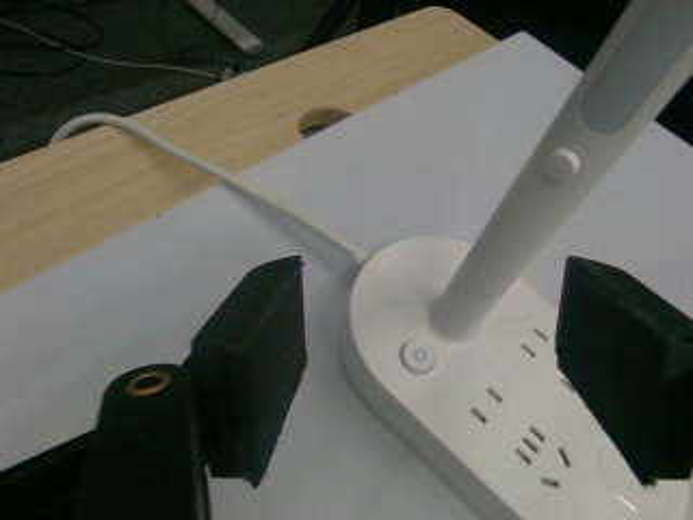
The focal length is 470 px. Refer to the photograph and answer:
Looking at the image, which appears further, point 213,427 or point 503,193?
point 503,193

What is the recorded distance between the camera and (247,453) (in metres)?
0.072

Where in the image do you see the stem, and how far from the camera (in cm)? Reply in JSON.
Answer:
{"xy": [514, 237], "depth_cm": 15.6}

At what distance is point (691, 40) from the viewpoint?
9.4 cm

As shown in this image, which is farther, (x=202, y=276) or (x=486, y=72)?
(x=486, y=72)

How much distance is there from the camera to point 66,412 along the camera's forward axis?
204mm

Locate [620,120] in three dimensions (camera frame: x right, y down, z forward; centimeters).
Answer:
(6.9, -3.5, 11.2)

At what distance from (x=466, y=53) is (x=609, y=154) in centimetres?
37.7

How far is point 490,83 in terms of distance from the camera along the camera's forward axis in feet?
1.289

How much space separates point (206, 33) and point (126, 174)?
4.558 feet

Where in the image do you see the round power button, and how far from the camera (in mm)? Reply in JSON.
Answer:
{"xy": [416, 356], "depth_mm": 206}

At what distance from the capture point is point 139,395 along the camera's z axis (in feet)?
0.215

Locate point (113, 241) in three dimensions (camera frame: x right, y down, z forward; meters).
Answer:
(-0.119, -0.009, 0.252)

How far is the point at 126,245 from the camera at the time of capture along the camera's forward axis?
252 mm

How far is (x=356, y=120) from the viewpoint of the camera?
1.109 ft

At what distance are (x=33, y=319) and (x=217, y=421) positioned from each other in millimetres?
195

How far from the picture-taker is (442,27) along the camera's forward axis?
472mm

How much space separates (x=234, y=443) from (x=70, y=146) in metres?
0.300

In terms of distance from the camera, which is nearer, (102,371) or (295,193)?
(102,371)
